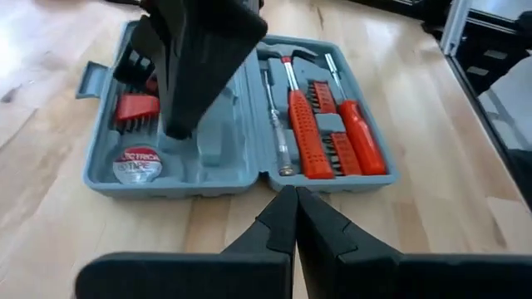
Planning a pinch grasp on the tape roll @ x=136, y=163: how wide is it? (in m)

0.034 metres

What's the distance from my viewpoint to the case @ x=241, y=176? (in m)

0.216 metres

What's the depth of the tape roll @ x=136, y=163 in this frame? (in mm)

201 millimetres

